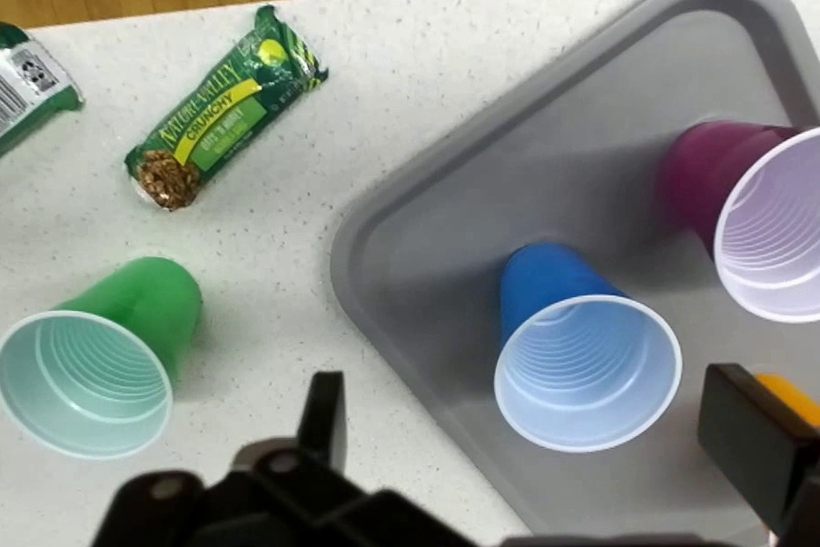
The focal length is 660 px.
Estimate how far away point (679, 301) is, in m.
0.443
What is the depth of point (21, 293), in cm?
44.9
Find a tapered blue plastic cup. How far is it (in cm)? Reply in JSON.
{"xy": [588, 369], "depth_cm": 38.8}
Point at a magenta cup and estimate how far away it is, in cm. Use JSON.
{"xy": [803, 203], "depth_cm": 36.1}
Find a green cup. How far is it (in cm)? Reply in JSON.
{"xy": [88, 357], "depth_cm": 40.6}
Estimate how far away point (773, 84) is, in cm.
38.0
